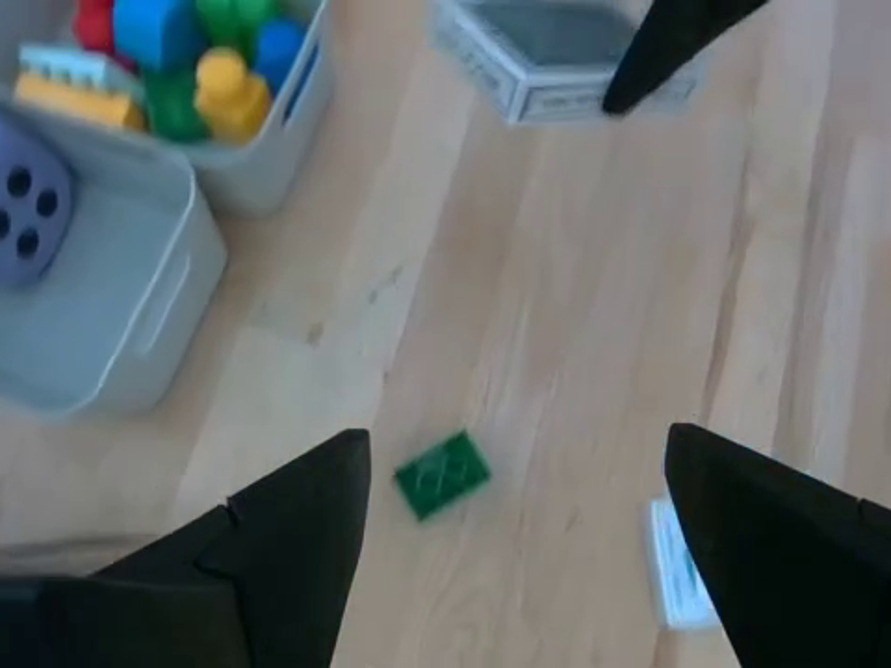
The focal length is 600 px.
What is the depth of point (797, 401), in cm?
36.9
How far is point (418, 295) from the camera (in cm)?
36.7
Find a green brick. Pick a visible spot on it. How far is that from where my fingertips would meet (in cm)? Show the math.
Where the fingertips would meet: pixel (515, 445), depth: about 11.0 cm
Green brick: pixel (442, 472), depth: about 32.3 cm
Forward = object depth - fingertip depth = 32.3 - 11.0 = 21.3 cm
Right of the fingertips: about -1.9 cm
Down from the fingertips: about 5.2 cm
Total distance = sqrt(forward^2 + right^2 + down^2) = sqrt(21.3^2 + (-1.9)^2 + 5.2^2) = 22.0 cm
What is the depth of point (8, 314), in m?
0.346
